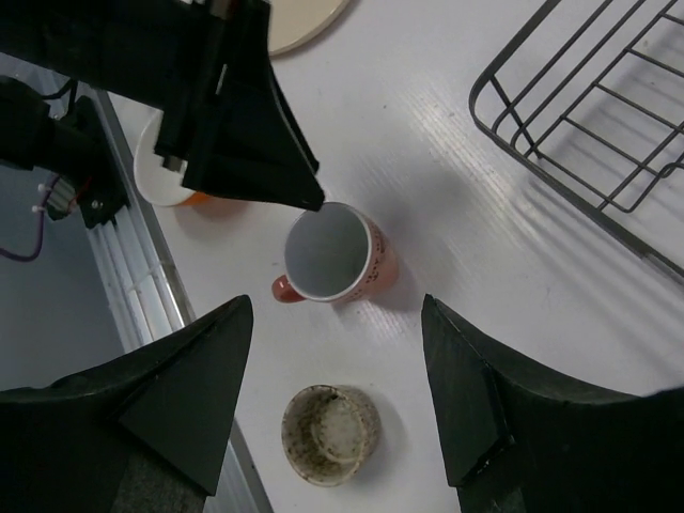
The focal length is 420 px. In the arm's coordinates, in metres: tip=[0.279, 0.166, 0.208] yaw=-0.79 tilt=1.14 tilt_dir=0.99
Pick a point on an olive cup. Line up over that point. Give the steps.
Olive cup: pixel (329, 432)
Going straight down, the gripper lands at: (453, 328)
Offset right in the image: about -0.105 m
Offset up in the image: about -0.083 m
Image right, in the arm's axes = (cos(yaw), sin(yaw)) = (cos(-0.79), sin(-0.79)) = (0.704, -0.710)
Image up, in the arm's axes = (-sin(yaw), cos(yaw)) = (0.710, 0.704)
Move = offset right * image right + offset up * image up = -0.105 * (0.704, -0.710) + (-0.083) * (0.710, 0.704) = (-0.133, 0.016) m
New position = tip + move = (0.279, 0.166) + (-0.133, 0.016) = (0.146, 0.182) m
Distance to move = sqrt((-0.133)^2 + 0.016^2) = 0.134 m
Lined up already (within 0.02 m)? 0.134 >= 0.02, so no
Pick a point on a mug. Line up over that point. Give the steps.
Mug: pixel (331, 254)
Going straight down, the gripper lands at: (453, 328)
Offset right in the image: about -0.077 m
Offset up in the image: about 0.054 m
Image right, in the arm's axes = (cos(yaw), sin(yaw)) = (cos(-0.79), sin(-0.79)) = (0.704, -0.710)
Image up, in the arm's axes = (-sin(yaw), cos(yaw)) = (0.710, 0.704)
Move = offset right * image right + offset up * image up = -0.077 * (0.704, -0.710) + 0.054 * (0.710, 0.704) = (-0.016, 0.093) m
New position = tip + move = (0.279, 0.166) + (-0.016, 0.093) = (0.263, 0.259) m
Distance to move = sqrt((-0.016)^2 + 0.093^2) = 0.094 m
Lined up already (within 0.02 m)? 0.094 >= 0.02, so no
